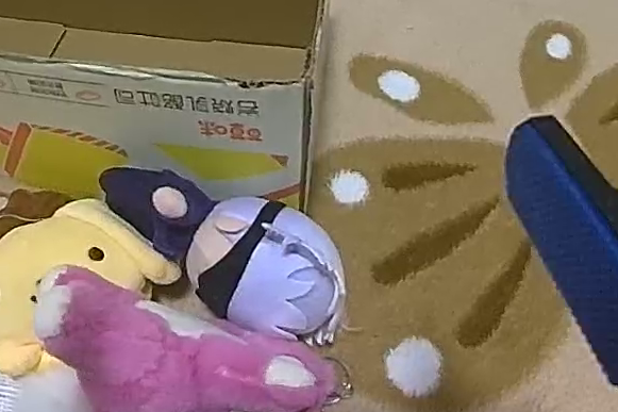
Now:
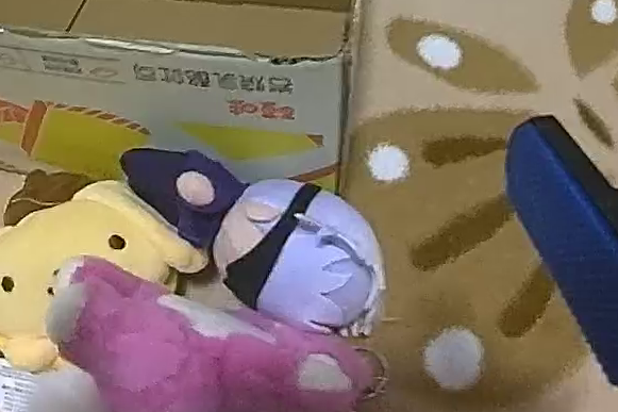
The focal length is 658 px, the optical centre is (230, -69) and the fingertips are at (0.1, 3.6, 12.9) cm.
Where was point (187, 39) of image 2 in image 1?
[165, 65]
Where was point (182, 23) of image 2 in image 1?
[157, 54]
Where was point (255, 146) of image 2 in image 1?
[225, 167]
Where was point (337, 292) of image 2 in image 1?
[302, 298]
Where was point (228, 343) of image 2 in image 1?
[202, 342]
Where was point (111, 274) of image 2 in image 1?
[92, 279]
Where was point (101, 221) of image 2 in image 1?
[81, 235]
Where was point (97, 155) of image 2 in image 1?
[76, 176]
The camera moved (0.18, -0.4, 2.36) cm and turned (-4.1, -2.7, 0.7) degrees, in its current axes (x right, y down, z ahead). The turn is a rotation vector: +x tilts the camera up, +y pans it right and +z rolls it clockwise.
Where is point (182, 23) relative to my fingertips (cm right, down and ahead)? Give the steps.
Same point in image 1: (157, 54)
Lens distortion: too large to triangulate
Estimated depth: about 38.4 cm
Right of the camera = (x - centre x) * depth / focal length = (182 - 230) * 38.4 / 658 = -2.8 cm
Down from the camera = (y - centre y) * depth / focal length = (23 - (-69)) * 38.4 / 658 = 5.4 cm
Offset = (right, down, depth) - fingertips = (-2.8, 5.4, 38.4) - (0.1, 3.6, 12.9) = (-2.9, 1.8, 25.5) cm
Between the fingers? no
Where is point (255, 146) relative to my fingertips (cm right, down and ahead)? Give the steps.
Same point in image 1: (225, 167)
Lens distortion: too large to triangulate
Estimated depth: about 24.2 cm
Right of the camera: about 1.0 cm
Down from the camera: about 8.2 cm
Offset = (right, down, depth) - fingertips = (1.0, 8.2, 24.2) - (0.1, 3.6, 12.9) = (0.9, 4.6, 11.3) cm
Between the fingers? no
